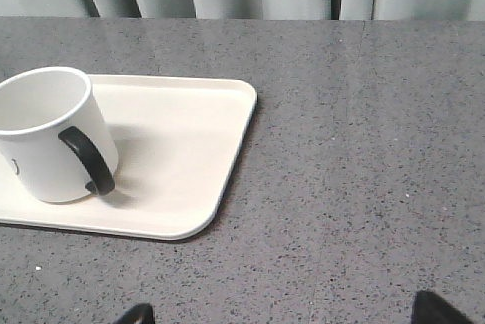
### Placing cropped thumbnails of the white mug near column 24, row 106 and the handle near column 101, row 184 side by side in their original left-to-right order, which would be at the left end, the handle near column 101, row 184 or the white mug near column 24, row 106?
the white mug

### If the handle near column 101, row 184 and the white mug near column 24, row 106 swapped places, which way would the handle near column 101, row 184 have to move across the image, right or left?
left

